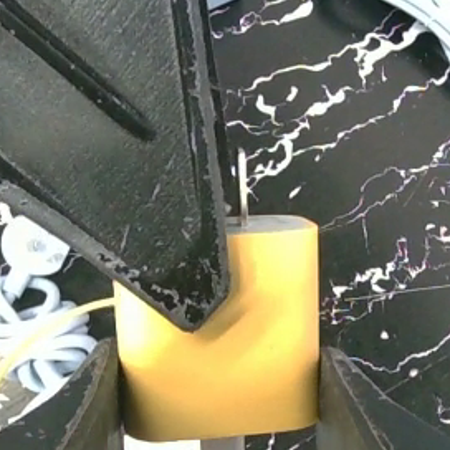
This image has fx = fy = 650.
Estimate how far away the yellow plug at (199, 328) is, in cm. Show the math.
Physical span ≈ 4.0 cm
Endpoints: (118, 333), (318, 323)
Span in pixels = √((318 − 118)² + (333 − 323)²) = 200 px
Distance = focal length × physical span ÷ span in pixels = 650 × 4.0 ÷ 200 = 13.0 cm
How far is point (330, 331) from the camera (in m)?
0.377
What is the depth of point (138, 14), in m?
0.104
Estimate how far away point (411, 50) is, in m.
0.435
